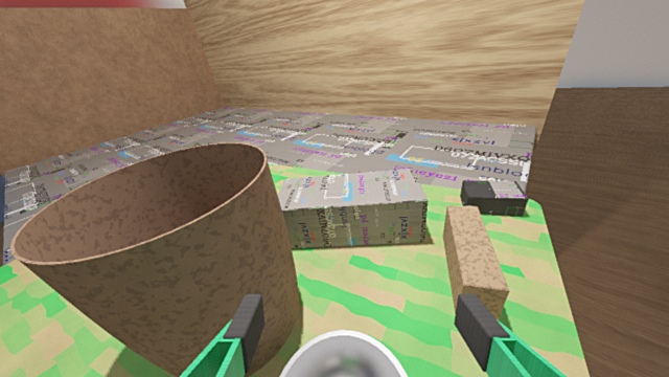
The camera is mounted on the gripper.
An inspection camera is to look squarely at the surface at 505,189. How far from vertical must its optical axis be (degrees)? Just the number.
0

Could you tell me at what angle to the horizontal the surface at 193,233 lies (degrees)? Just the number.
90

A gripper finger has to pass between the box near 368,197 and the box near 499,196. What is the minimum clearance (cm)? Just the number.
6

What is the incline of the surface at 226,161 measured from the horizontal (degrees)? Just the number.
90

